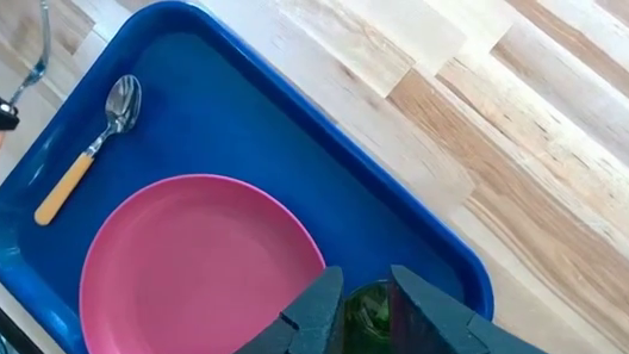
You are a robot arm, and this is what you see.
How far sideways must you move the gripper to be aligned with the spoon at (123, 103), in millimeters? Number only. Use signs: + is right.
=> -224
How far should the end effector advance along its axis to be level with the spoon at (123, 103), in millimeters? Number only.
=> 309
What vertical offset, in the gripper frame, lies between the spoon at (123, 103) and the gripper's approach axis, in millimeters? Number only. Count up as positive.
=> 26
